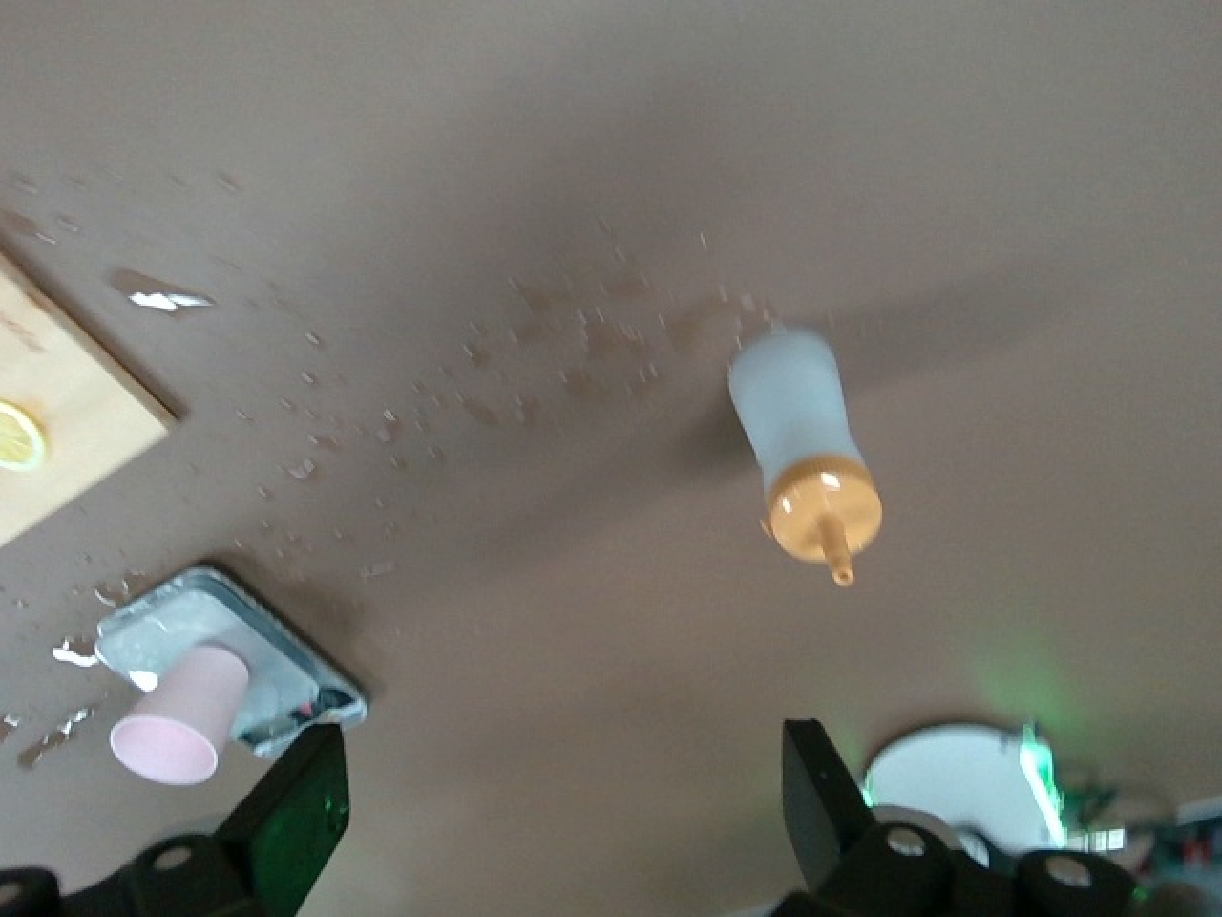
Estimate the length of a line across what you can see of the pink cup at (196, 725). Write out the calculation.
Physical span ≈ 6.8 cm
Edges: (157, 687), (220, 748)
Span in pixels = √((220 − 157)² + (748 − 687)²) = 88 px
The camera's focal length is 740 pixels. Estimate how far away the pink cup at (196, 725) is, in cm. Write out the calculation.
Distance from the camera = focal length × physical span / span in pixels = 740 × 6.8 / 88 = 57.2 cm
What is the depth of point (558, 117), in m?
0.410
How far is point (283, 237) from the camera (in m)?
0.456
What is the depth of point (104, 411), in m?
0.511
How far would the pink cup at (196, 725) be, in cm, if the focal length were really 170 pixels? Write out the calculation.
Distance from the camera = focal length × physical span / span in pixels = 170 × 6.8 / 88 = 13.1 cm
